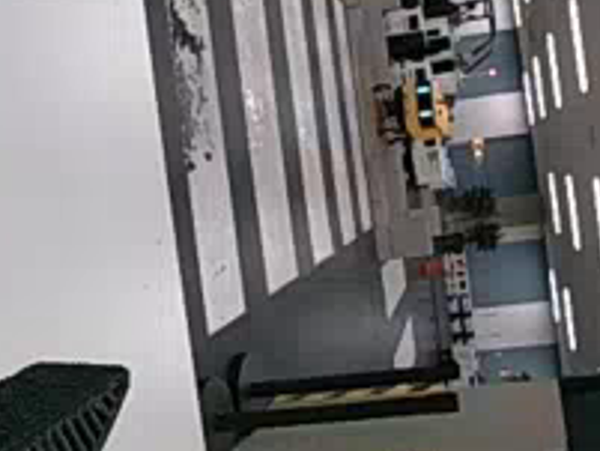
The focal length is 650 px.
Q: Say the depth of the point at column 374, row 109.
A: 6.997 m.
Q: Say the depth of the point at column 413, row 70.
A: 8.923 m.
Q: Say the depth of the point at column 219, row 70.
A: 2.866 m.
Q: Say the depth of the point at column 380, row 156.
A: 7.019 m.
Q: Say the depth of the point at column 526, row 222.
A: 10.112 m.
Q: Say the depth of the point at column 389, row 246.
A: 6.655 m.
